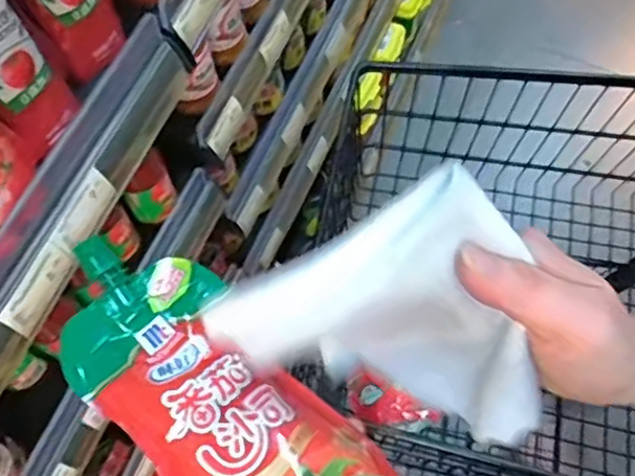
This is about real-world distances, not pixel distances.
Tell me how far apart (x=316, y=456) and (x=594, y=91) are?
0.55m

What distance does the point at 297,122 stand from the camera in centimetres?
102.8

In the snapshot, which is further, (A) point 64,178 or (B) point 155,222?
(B) point 155,222

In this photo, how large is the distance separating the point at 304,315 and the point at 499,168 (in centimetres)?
62.8

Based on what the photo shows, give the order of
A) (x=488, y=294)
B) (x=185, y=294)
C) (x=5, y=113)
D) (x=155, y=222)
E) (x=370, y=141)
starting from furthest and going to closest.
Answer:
(x=370, y=141)
(x=155, y=222)
(x=5, y=113)
(x=185, y=294)
(x=488, y=294)

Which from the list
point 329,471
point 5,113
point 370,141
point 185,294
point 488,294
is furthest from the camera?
point 370,141

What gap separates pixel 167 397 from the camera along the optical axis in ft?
1.02

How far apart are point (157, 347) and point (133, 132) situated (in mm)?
290

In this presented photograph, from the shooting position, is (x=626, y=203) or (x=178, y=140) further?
(x=626, y=203)

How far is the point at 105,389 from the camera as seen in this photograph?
316 millimetres

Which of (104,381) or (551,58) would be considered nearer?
(104,381)

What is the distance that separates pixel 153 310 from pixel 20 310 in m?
0.20

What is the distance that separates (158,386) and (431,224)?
0.16m

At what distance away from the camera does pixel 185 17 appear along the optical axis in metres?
0.59

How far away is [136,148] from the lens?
1.938ft

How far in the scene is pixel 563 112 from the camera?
28.20 inches

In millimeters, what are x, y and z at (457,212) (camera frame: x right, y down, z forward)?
(53, -9, 247)

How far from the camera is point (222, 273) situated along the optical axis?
3.359 feet

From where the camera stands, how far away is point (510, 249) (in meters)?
0.26

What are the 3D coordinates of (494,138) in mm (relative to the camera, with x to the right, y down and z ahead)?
(208, -116, 771)

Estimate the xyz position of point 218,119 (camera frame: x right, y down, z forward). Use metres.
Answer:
(-0.107, -0.129, 0.751)

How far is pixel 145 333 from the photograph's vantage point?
0.33m

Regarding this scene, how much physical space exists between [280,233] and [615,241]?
1.862 ft
